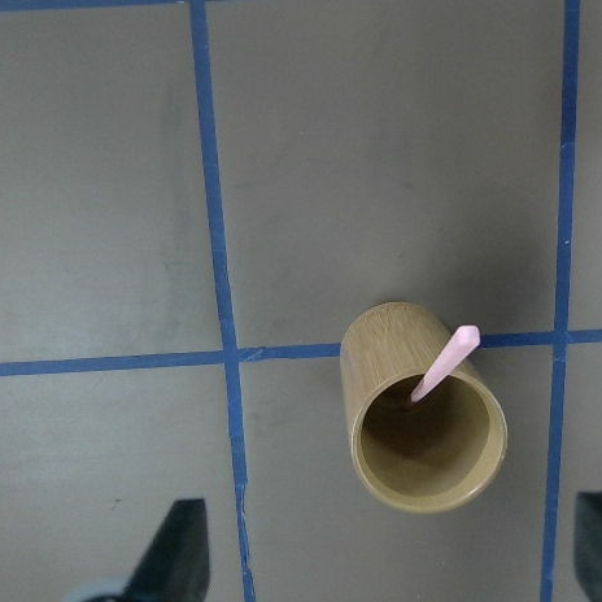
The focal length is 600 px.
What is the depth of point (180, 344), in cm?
42.5
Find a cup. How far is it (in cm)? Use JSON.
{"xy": [431, 453], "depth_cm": 36.6}
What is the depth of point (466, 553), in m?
0.48
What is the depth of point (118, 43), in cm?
37.8
